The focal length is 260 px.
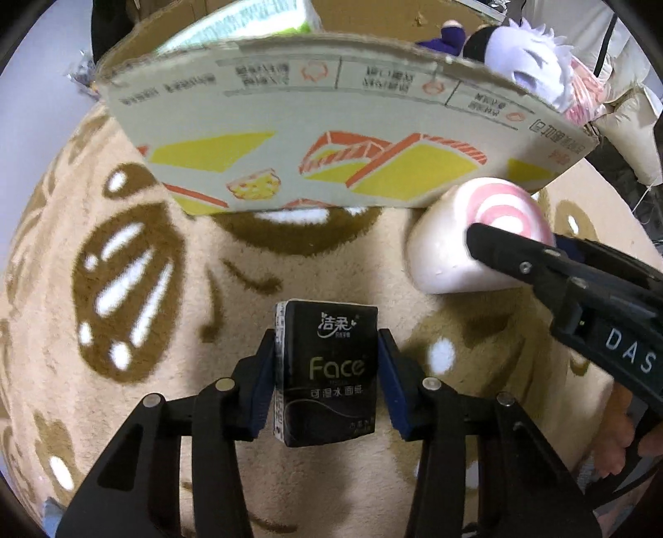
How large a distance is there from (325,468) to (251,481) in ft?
0.143

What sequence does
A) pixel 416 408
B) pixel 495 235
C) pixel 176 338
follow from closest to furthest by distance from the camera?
1. pixel 416 408
2. pixel 495 235
3. pixel 176 338

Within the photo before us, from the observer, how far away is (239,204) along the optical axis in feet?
0.442

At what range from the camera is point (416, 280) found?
13.9 centimetres

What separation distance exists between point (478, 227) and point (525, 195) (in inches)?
1.62

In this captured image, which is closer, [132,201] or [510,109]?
[510,109]

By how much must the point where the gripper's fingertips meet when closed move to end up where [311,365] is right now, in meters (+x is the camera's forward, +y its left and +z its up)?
(-0.036, 0.006, -0.002)

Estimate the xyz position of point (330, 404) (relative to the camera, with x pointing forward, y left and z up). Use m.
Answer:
(0.093, -0.001, -0.054)

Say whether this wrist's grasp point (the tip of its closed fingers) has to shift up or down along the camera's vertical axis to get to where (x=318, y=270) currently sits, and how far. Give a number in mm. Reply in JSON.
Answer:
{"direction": "up", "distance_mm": 35}

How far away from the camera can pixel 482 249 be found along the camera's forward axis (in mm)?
95

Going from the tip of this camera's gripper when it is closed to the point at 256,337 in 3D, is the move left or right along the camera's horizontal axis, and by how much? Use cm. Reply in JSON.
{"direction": "left", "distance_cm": 3.7}

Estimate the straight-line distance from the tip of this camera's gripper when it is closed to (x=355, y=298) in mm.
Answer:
26

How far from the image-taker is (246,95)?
6.6 centimetres

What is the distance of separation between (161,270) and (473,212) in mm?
173

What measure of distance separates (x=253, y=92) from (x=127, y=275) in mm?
136

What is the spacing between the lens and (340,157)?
0.104 m

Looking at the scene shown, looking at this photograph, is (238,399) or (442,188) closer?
(238,399)

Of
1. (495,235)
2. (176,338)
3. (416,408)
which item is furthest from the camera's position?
(176,338)

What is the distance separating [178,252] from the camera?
0.136 meters

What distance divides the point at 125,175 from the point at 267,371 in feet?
0.593

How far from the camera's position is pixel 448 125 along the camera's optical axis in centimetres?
8.3

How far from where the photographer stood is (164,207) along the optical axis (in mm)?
139

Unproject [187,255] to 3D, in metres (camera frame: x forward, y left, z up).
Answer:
(0.137, 0.084, 0.009)

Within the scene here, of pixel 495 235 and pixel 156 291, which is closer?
pixel 495 235

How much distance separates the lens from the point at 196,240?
13.9cm

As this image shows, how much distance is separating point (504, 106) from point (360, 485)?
0.199 m

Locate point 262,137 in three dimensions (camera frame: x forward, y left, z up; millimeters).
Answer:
(87, 25, 51)
